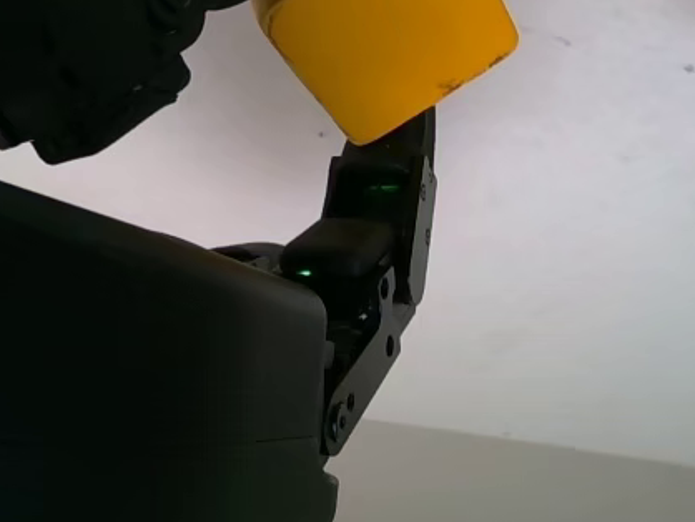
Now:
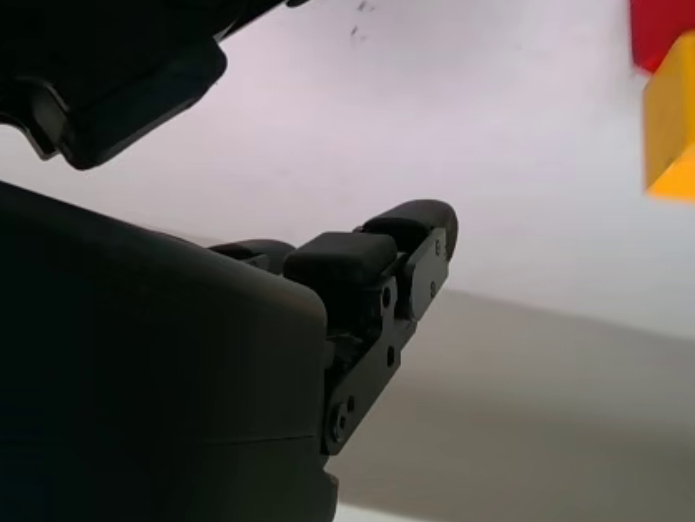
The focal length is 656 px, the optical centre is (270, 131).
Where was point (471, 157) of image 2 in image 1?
[450, 228]
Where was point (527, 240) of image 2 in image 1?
[521, 347]
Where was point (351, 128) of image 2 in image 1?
[285, 195]
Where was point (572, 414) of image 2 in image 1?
out of view
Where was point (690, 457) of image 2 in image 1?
out of view
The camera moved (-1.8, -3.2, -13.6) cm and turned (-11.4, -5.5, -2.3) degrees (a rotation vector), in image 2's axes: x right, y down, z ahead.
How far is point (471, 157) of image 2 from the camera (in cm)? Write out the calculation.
Match in image 1: (450, 228)
Lens distortion: small
With the camera's turn undone = (450, 228) rotated by (11.4, 5.5, 2.3) degrees = (516, 106)
Disparity in y = 106 - 157 = -51 px
Pixels from centre = 106 - 131 = -25 px
Depth = (focal length · move down - pixels from centre · move ahead) / disparity = (656 · (-3.2) - (-25) · (-13.6)) / (-51) = (-2099.2 - 340) / (-51) = -2439.2 / (-51) = 47.8 cm
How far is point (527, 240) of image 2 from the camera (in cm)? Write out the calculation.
Match in image 1: (521, 347)
Lens distortion: small
With the camera's turn undone = (521, 347) rotated by (11.4, 5.5, 2.3) degrees = (576, 226)
Disparity in x = 576 - 527 = 49 px
Pixels from centre = 576 - 270 = 306 px
Depth = (focal length · move right - pixels from centre · move ahead) / disparity = (656 · (-1.8) - 306 · (-13.6)) / 49 = (-1180.8 - (-4161.6)) / 49 = 2980.8 / 49 = 60.8 cm
